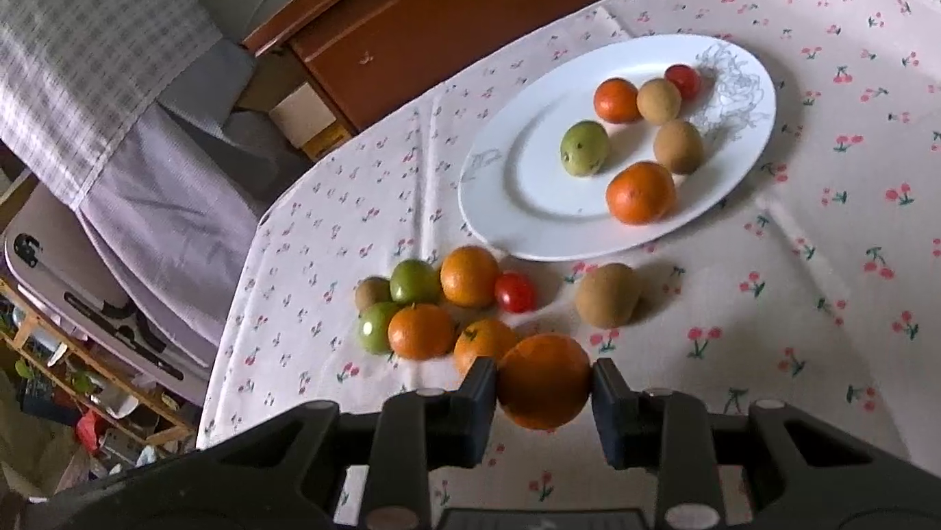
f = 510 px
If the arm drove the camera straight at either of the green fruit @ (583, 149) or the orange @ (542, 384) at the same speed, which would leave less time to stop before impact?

The orange.

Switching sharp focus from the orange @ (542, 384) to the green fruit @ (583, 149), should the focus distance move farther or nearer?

Farther.

